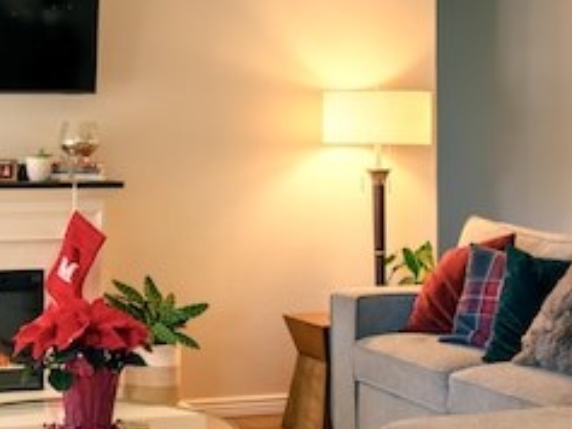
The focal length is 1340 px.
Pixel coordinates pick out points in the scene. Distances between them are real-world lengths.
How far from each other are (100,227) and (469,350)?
5.47 feet

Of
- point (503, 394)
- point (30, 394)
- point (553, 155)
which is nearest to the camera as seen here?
point (503, 394)

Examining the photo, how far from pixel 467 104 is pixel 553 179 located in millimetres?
826

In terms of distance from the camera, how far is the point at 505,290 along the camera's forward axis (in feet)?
15.5

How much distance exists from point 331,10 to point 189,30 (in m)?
0.70

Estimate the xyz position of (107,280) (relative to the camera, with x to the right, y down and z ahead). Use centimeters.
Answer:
(-76, 28, 563)

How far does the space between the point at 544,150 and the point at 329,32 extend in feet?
5.12

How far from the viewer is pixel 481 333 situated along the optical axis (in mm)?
4893

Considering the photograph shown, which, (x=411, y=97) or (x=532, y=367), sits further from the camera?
(x=411, y=97)

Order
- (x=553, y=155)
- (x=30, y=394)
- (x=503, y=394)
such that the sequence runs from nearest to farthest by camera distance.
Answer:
(x=503, y=394), (x=30, y=394), (x=553, y=155)

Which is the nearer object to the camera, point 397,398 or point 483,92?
point 397,398

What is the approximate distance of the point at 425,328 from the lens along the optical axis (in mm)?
5171

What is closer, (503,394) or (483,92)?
(503,394)

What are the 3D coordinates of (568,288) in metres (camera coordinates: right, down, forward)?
(0.91, 0.24, 4.43)

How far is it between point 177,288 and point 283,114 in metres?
0.93

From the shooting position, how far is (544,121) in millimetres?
7125

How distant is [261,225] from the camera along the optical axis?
6.08 metres

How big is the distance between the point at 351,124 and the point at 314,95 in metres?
0.40

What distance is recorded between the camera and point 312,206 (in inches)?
244

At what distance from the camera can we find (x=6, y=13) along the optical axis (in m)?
5.44

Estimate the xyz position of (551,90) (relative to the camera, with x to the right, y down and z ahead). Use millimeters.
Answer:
(1366, -642, 7079)

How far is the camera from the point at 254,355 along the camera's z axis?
6.10m

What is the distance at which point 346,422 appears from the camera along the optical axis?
5.30 m
